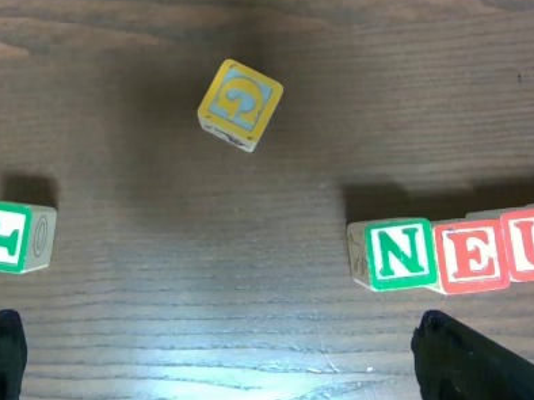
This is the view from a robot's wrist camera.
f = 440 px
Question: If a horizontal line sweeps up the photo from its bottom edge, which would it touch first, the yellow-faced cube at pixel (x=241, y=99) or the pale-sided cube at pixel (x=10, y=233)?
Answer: the pale-sided cube

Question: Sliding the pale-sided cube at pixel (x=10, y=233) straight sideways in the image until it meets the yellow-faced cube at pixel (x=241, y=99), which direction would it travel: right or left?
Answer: right

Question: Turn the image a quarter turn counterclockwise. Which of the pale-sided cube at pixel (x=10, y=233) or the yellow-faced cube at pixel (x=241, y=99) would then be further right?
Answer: the pale-sided cube

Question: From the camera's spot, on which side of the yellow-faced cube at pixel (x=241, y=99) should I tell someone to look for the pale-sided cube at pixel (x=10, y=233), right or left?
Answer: left

